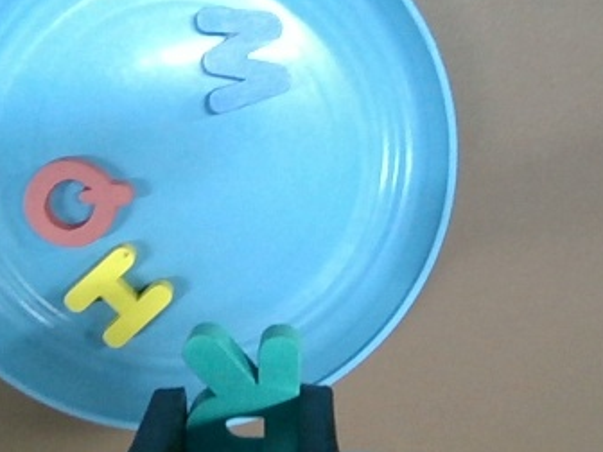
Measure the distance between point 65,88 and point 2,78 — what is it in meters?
0.022

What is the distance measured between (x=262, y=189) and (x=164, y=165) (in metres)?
0.038

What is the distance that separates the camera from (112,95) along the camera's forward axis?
25.0 centimetres

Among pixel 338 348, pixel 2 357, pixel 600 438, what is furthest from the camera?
pixel 600 438

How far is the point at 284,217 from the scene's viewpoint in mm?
271

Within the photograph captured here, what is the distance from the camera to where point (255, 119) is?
261 mm

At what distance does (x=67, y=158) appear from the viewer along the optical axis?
25.0cm

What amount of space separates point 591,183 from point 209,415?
0.211m

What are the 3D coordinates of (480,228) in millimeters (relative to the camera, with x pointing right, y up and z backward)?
(74, -1, -292)

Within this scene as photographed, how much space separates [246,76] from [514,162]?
11.7 centimetres

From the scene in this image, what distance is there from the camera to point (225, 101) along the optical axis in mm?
257

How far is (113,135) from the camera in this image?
0.831 ft

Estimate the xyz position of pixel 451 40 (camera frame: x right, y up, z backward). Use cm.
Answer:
(5.9, 7.4, -27.1)

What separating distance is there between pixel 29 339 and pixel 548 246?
0.212 meters

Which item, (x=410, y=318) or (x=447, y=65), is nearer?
(x=447, y=65)

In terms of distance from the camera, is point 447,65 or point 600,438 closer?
point 447,65

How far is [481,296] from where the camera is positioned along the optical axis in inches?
11.78

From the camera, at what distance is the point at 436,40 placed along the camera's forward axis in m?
0.270

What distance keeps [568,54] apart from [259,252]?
149 mm

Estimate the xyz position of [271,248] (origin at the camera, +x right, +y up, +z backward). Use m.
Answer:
(-0.012, -0.008, -0.273)

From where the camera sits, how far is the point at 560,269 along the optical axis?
11.93 inches

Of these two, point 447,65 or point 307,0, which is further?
point 447,65

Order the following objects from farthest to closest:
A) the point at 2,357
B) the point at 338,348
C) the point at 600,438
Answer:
the point at 600,438 → the point at 338,348 → the point at 2,357
